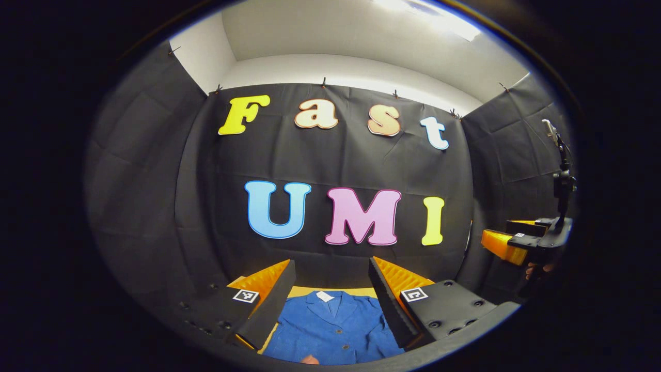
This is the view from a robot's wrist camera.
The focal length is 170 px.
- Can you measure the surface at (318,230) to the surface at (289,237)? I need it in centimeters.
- About 14.5cm
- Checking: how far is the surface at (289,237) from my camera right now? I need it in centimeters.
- About 74.1cm
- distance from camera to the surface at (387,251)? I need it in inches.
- About 30.3in
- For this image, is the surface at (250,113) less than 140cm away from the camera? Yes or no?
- Yes
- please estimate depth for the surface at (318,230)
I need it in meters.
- About 0.754m
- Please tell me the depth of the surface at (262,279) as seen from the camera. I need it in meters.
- About 0.097m
